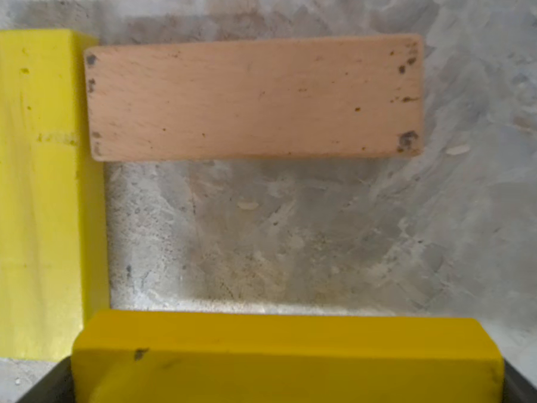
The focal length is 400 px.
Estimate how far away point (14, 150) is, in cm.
11.5
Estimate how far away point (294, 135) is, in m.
0.107
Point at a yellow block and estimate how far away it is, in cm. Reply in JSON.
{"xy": [408, 369], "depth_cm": 6.9}
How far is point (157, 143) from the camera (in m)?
0.111
